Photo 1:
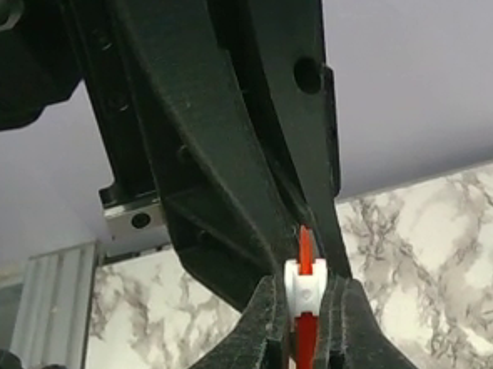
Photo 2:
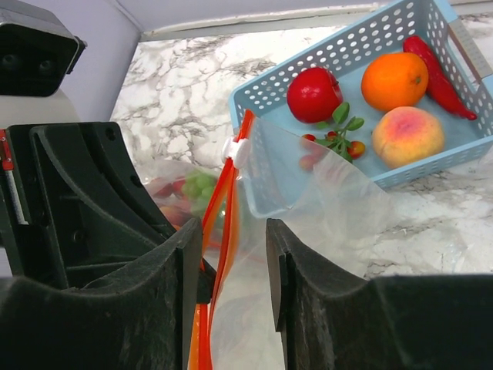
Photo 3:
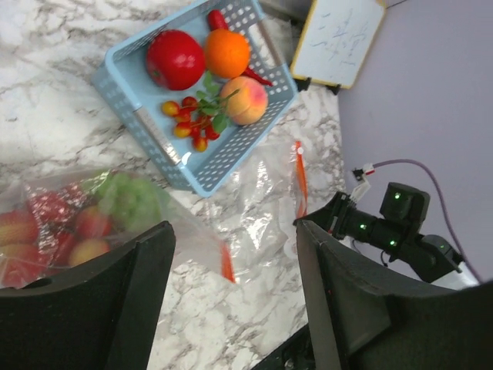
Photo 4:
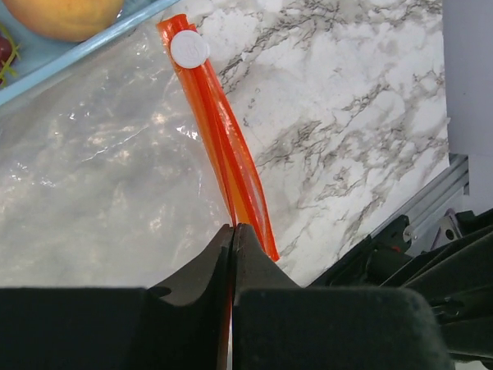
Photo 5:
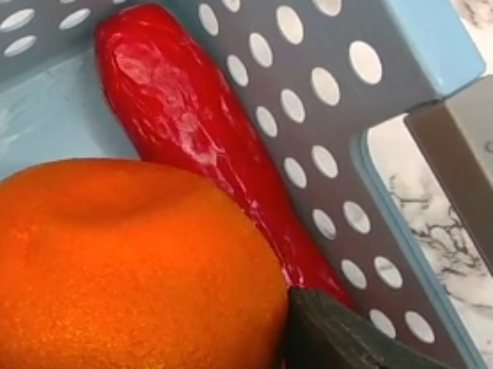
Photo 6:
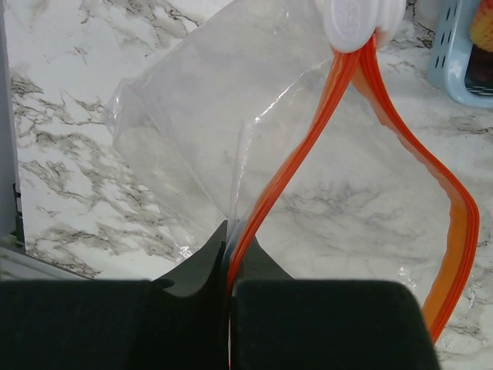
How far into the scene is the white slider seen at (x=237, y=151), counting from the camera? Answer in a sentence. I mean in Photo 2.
It's roughly 5.9 in from the lens.
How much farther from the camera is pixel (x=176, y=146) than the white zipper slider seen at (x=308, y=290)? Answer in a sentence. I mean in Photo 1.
Pixel (x=176, y=146) is 2.3 in farther back.
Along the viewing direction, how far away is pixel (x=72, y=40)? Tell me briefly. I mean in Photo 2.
6.6 in or so.
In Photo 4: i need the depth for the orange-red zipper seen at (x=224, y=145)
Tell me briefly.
Approximately 6.3 in.
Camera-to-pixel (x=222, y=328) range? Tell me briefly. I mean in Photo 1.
28.7 in.
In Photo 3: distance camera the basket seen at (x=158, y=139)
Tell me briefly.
14.1 in.
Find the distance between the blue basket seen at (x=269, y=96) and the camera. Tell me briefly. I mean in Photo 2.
Estimated at 19.1 in.
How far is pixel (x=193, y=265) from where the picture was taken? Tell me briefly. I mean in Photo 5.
4.6 in, roughly.
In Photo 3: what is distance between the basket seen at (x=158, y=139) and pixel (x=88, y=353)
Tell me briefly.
Looks like 12.3 in.
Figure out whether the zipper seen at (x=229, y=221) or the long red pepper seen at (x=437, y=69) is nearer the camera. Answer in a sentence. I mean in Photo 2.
The nearer one is the zipper.
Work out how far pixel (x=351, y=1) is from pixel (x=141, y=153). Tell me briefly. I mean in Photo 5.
Approximately 2.7 in.
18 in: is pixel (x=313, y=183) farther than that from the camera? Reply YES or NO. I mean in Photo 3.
YES
